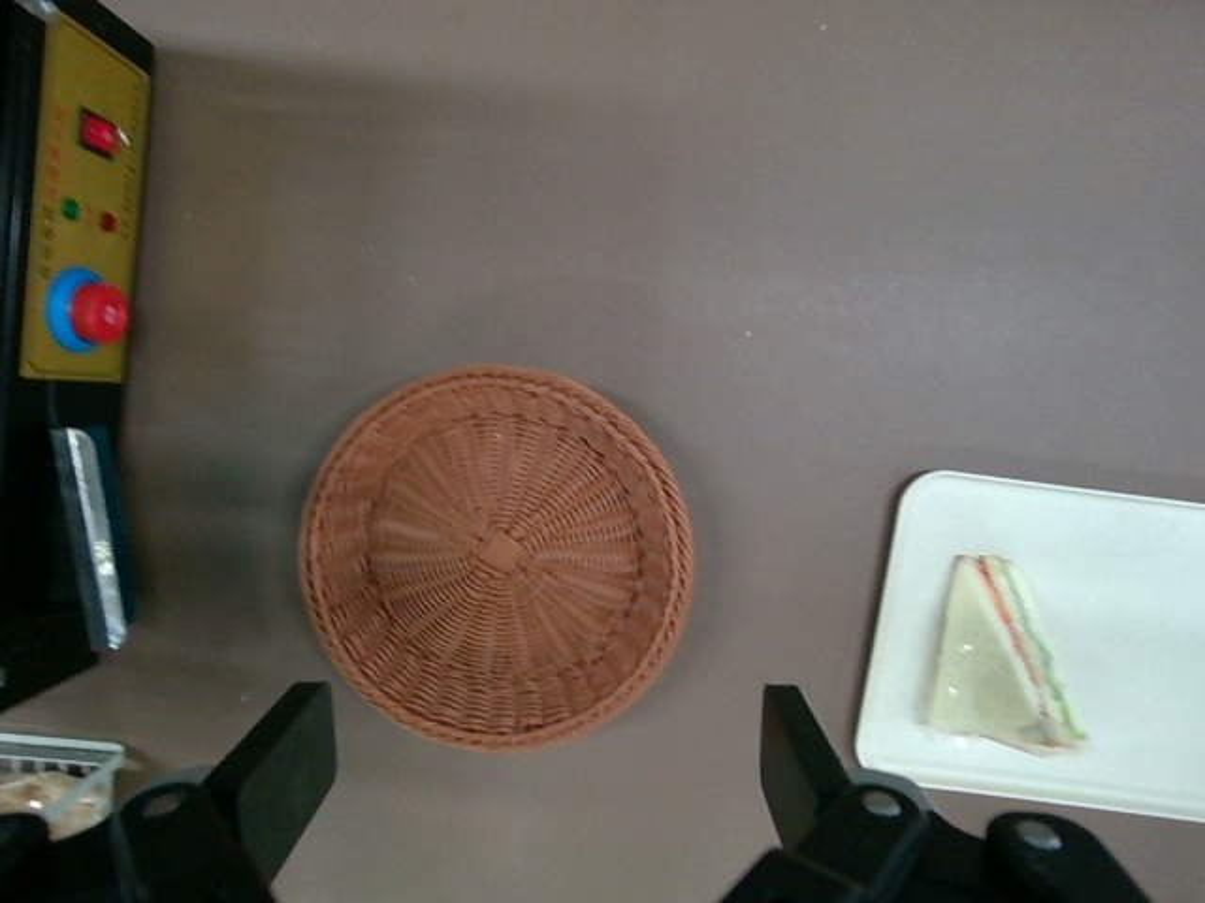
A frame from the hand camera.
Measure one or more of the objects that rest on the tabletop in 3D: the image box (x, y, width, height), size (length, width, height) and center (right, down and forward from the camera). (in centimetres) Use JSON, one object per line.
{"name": "brown wicker basket", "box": [299, 367, 394, 382], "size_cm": [28.2, 27.9, 5.4], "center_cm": [-8.0, 8.0, 56.5]}

